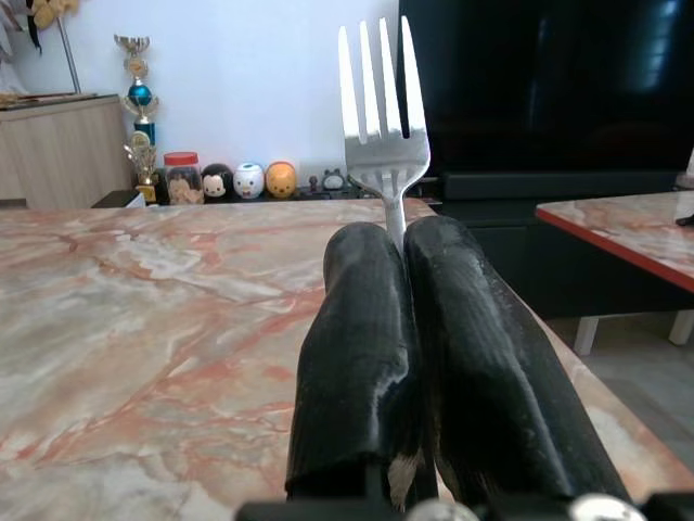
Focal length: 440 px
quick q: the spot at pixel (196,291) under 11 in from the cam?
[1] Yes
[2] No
2
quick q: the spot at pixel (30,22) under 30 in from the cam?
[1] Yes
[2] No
2
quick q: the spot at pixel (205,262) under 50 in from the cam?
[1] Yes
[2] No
1
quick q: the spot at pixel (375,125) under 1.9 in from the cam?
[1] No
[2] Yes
1
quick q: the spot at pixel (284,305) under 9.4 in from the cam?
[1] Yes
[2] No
2
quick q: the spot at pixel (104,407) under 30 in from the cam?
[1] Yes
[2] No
1
